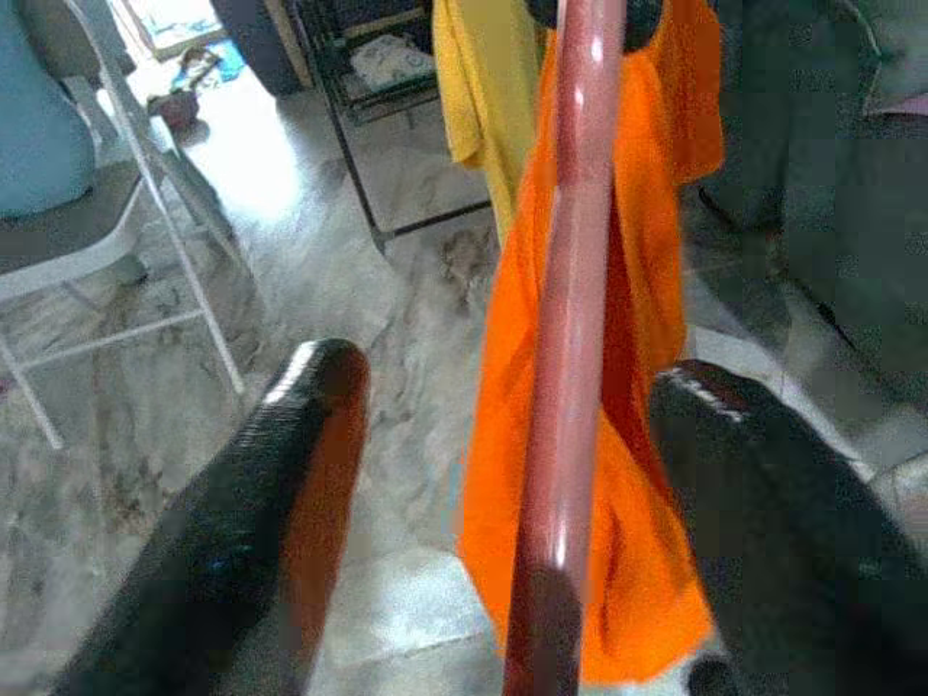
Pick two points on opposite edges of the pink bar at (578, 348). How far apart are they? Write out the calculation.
Real size ≈ 1.1 cm
Endpoints: (538, 345), (603, 351)
Size in pixels = √((603 - 538)² + (351 - 345)²) = 65 px
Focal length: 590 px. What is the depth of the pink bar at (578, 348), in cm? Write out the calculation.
Distance = focal length · real size / size in pixels = 590 · 1.1 / 65 = 10.0 cm
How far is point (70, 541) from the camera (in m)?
1.043
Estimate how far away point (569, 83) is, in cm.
11.7
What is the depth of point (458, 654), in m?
0.820
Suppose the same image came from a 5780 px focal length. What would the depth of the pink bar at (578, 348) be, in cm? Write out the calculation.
Distance = focal length · real size / size in pixels = 5780 · 1.1 / 65 = 97.8 cm
